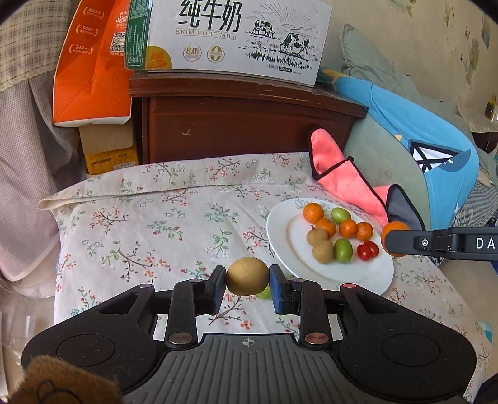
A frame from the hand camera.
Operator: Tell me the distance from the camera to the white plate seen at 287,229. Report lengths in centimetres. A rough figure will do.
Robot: 33 centimeters.
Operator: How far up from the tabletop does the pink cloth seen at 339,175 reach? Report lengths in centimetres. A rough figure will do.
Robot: 9 centimeters.
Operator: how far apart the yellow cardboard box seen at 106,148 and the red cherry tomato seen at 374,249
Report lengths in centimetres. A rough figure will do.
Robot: 55 centimeters.
